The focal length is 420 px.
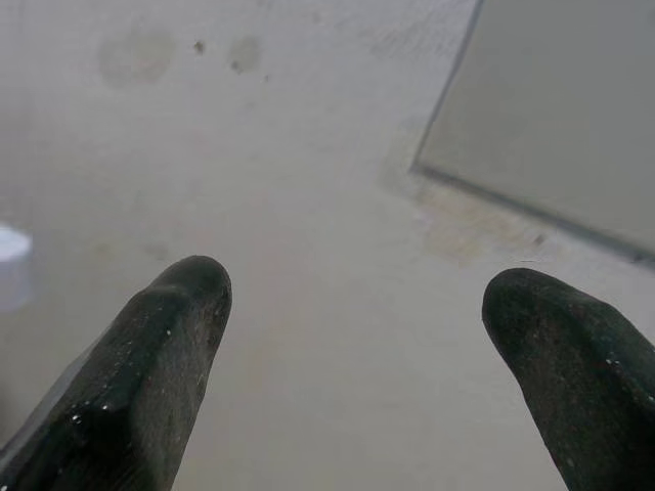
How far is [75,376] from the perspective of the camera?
0.193 feet

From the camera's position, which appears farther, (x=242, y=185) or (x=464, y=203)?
(x=242, y=185)

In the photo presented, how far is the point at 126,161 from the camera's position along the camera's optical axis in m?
0.343

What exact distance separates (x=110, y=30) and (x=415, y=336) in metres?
0.320

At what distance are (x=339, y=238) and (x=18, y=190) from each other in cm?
32.8

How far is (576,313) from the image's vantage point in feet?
0.238

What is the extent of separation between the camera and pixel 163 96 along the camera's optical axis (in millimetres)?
311

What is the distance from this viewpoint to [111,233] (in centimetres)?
37.7

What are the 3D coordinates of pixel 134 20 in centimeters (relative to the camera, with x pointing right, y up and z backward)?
(-14.2, 16.3, -30.0)

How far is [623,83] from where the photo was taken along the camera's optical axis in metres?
0.209

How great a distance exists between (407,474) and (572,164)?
26.4 cm

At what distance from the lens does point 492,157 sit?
242mm

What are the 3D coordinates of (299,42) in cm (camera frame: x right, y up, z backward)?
(-1.9, 12.9, -26.3)

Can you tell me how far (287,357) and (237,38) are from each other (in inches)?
9.57

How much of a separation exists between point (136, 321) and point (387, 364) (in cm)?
26.8

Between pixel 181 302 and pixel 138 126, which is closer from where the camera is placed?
pixel 181 302

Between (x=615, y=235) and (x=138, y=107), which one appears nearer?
(x=615, y=235)

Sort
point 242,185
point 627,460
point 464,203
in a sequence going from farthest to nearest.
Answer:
point 242,185
point 464,203
point 627,460

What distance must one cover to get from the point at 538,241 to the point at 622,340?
199 millimetres

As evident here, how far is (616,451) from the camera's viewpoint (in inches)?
2.40

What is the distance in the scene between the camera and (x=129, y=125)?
0.330 meters

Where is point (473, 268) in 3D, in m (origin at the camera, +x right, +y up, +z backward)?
(0.093, -0.015, -0.267)

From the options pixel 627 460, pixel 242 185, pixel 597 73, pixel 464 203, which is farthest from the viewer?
pixel 242 185
